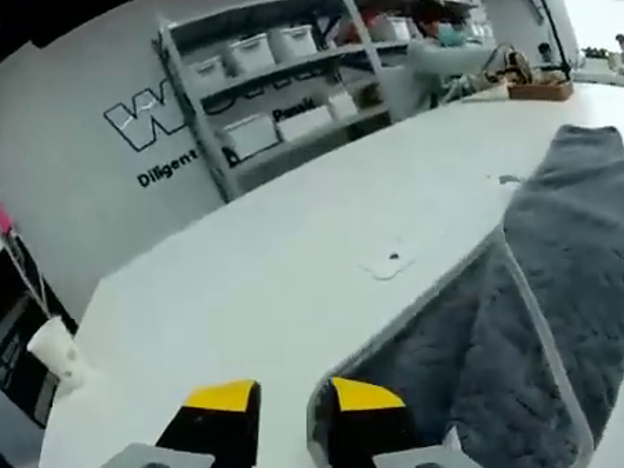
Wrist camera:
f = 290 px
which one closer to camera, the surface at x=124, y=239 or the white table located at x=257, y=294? the white table located at x=257, y=294
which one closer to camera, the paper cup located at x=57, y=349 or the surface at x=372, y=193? the paper cup located at x=57, y=349
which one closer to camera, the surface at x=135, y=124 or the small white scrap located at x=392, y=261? the small white scrap located at x=392, y=261
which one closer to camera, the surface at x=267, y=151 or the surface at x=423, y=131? the surface at x=423, y=131
